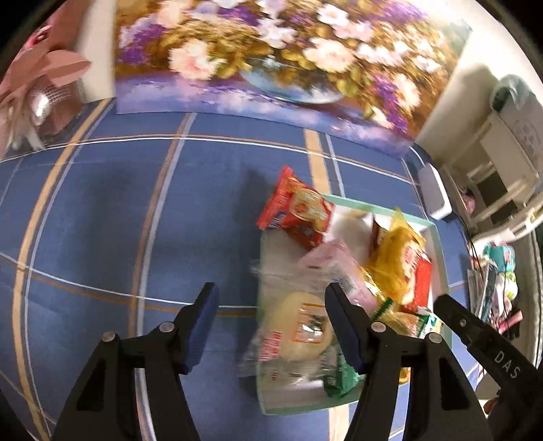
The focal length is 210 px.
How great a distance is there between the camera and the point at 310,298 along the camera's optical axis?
0.139 meters

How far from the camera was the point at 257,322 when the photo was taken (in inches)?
7.21

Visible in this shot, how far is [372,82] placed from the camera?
0.248m

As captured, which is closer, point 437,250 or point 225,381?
point 225,381

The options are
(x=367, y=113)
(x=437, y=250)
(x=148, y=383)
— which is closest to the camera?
(x=148, y=383)

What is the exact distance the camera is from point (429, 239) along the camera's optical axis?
28.3 cm

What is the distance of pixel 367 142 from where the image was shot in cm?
35.0

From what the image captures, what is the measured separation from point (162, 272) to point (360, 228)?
0.815 feet

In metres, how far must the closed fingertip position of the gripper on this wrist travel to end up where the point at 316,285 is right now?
0.072

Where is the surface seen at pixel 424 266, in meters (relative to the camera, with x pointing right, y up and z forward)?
(0.238, -0.053, 0.255)

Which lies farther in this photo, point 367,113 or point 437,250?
point 367,113

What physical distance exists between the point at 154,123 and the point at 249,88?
164 millimetres

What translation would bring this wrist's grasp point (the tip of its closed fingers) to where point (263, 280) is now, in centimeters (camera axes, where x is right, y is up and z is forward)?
(-0.6, -0.8, 5.3)

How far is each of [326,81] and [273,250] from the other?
27.5 cm

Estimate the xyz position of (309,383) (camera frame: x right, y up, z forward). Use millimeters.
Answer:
(40, -154, 170)

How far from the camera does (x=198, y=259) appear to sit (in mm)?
203

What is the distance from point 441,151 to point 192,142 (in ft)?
2.232

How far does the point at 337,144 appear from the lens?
13.22 inches

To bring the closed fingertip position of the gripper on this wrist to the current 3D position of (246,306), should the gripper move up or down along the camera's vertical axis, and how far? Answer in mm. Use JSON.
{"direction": "down", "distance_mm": 37}

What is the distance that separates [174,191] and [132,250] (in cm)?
8.5

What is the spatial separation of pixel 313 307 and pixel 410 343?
0.079 metres

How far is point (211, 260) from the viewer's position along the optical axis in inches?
8.10

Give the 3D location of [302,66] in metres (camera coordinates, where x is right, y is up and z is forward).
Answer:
(0.048, 0.251, 0.239)

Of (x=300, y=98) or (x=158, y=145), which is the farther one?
(x=300, y=98)

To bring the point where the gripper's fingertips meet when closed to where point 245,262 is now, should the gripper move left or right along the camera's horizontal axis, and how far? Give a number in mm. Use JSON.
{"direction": "left", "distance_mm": 26}

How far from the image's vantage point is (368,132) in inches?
13.05

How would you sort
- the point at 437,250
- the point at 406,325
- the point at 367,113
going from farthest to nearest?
the point at 367,113
the point at 437,250
the point at 406,325
